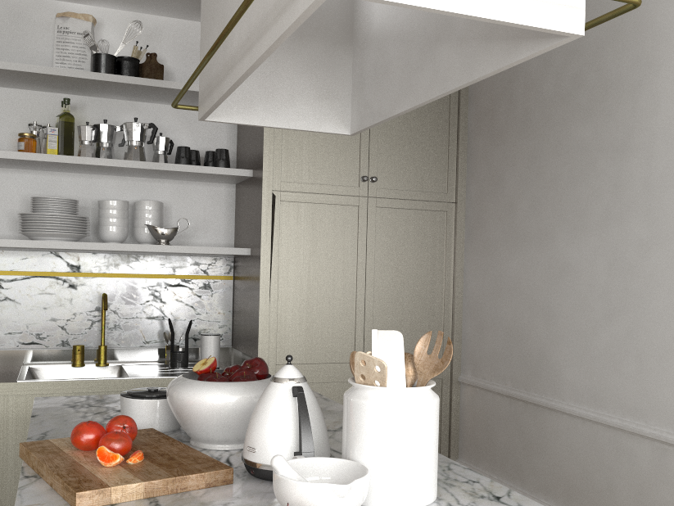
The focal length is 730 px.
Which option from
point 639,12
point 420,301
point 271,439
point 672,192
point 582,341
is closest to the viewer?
point 271,439

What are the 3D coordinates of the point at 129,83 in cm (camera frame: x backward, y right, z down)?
(-326, -92, -75)

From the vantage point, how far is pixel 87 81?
325 cm

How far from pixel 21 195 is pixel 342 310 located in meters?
1.60

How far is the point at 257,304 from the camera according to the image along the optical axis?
10.8 feet

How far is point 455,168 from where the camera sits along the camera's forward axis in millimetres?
3657

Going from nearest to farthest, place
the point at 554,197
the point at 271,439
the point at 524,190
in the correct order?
1. the point at 271,439
2. the point at 554,197
3. the point at 524,190

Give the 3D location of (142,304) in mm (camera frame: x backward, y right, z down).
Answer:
(-3592, -959, 254)

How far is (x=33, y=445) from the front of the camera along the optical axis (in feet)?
4.88

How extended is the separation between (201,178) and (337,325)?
980 millimetres

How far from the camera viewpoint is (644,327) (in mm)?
2502

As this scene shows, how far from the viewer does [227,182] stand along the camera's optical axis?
3701 millimetres

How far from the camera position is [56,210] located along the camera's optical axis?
3200mm

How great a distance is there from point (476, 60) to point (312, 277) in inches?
84.5

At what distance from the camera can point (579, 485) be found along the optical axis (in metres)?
2.78

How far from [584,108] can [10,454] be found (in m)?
2.66

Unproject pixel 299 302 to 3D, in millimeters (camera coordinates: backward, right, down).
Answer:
(-3365, -175, 230)

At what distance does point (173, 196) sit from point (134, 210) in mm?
245

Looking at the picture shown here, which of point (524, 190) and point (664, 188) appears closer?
point (664, 188)

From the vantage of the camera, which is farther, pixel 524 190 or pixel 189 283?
pixel 189 283

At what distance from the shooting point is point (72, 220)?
3182 mm

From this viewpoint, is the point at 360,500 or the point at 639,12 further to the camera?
the point at 639,12

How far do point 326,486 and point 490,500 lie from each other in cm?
36
